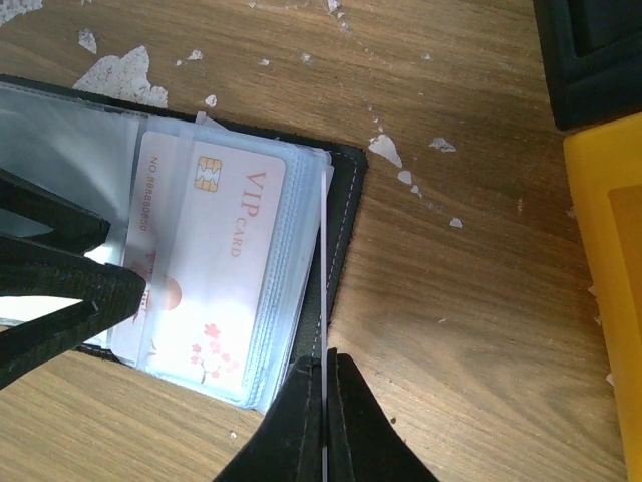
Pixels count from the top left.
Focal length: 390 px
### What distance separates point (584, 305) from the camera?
~12.8 centimetres

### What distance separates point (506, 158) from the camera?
~12.9 centimetres

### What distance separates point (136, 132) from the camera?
~14.4 centimetres

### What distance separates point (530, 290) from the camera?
~13.1 centimetres

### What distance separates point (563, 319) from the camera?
~13.0 centimetres

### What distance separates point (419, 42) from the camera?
~13.1 centimetres

